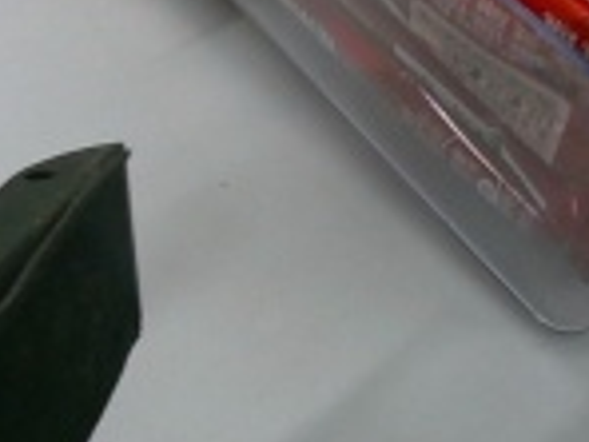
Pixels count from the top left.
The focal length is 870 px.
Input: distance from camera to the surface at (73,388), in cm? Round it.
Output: roughly 9 centimeters
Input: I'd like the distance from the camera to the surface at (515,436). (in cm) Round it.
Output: roughly 13 centimeters
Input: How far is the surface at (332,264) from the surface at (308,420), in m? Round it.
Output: roughly 0.03 meters
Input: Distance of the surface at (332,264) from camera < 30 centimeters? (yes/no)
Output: yes
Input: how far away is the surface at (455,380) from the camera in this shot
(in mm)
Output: roughly 135 millimeters
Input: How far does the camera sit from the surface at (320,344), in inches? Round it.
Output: roughly 6 inches
